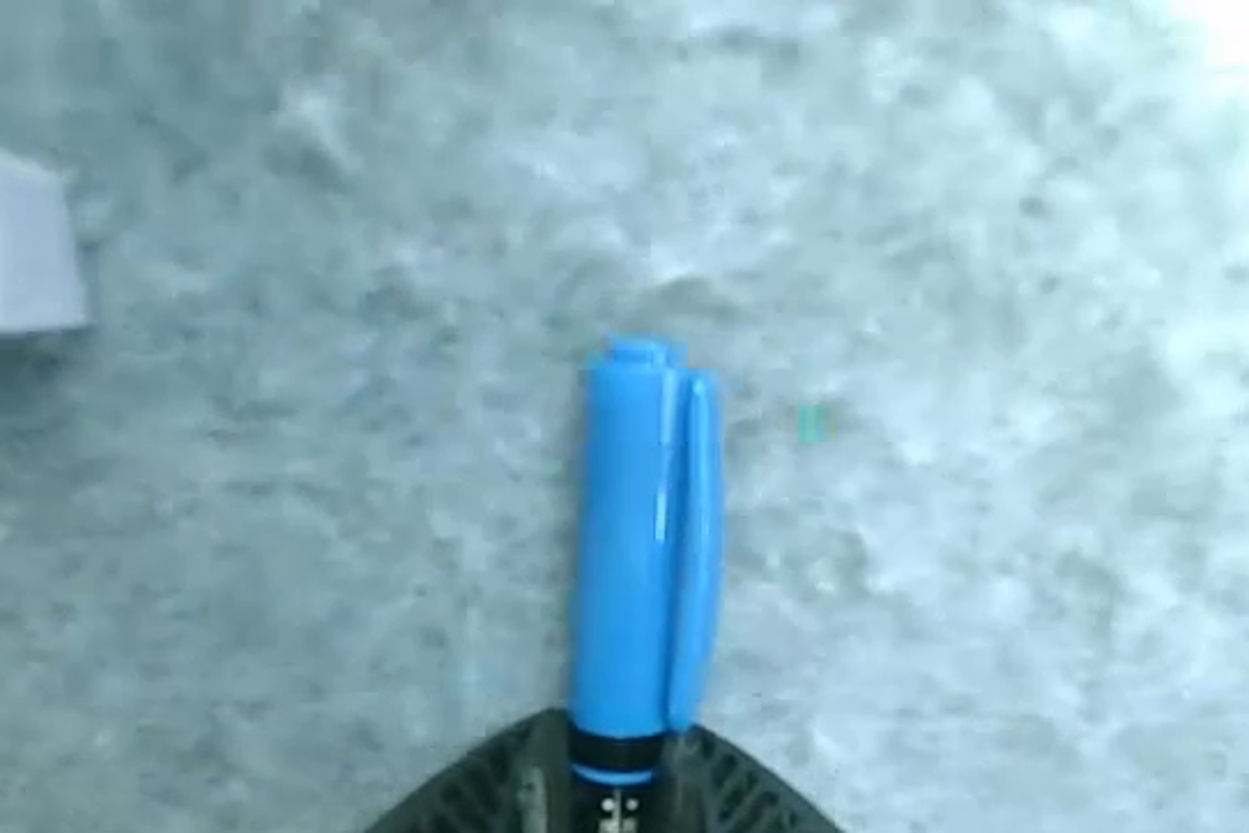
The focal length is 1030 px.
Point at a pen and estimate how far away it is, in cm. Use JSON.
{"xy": [647, 576], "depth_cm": 10.6}
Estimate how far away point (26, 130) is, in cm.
10.5
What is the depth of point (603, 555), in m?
0.106
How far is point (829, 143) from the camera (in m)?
0.104
